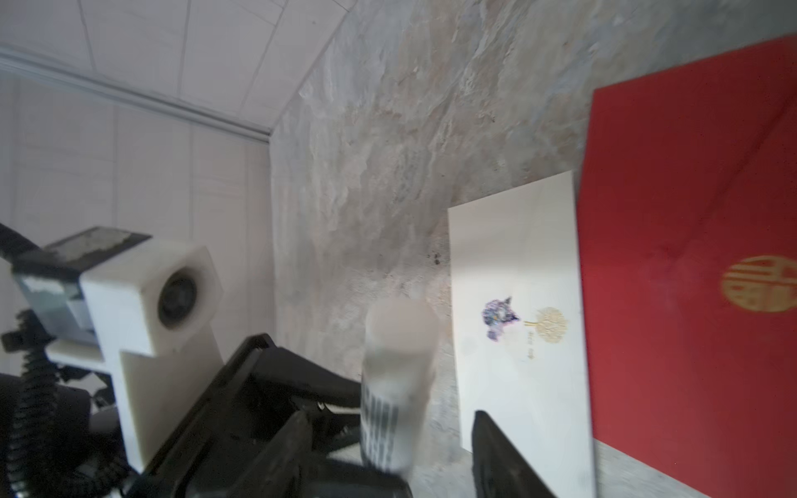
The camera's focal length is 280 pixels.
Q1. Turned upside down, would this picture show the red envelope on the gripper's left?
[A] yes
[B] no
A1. A

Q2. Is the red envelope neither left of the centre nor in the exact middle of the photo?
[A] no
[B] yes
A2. B

